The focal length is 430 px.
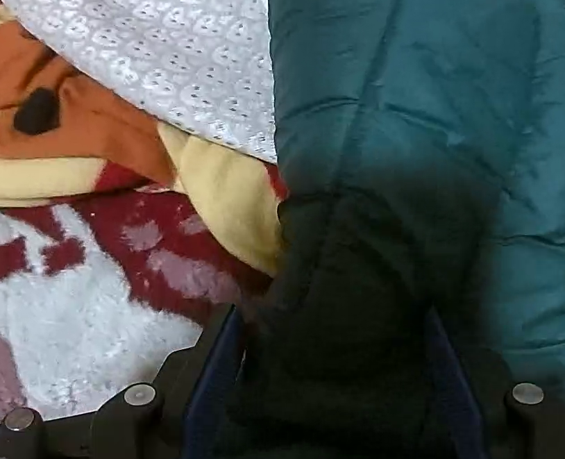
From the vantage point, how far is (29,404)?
0.402 feet

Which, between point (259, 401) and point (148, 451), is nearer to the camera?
point (148, 451)

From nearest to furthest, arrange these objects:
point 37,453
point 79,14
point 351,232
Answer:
point 37,453 < point 351,232 < point 79,14

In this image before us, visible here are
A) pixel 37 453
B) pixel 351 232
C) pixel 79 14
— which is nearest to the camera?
pixel 37 453

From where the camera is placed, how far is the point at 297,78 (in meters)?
0.118

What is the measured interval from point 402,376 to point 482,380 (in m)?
0.030

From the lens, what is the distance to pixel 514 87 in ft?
0.355

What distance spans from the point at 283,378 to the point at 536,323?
0.229 feet

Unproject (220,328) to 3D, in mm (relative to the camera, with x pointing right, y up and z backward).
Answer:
(-16, -25, -107)

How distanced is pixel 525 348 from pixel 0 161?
22.0cm

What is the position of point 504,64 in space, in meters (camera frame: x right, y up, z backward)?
(0.067, 0.050, -0.110)

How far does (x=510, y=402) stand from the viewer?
0.069 m

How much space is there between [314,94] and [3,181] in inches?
5.97

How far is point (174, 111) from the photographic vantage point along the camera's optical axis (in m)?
0.154

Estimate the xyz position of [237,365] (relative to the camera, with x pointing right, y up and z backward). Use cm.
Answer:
(-1.3, -3.7, -11.1)

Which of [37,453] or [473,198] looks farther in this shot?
[473,198]

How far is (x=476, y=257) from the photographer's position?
0.104 m

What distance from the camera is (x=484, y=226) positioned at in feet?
0.339

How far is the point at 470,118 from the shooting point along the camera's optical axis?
106 mm

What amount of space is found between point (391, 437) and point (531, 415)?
0.150 feet

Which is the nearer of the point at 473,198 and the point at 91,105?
the point at 473,198

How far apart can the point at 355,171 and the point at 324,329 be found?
1.59 inches

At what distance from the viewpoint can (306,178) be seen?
110mm
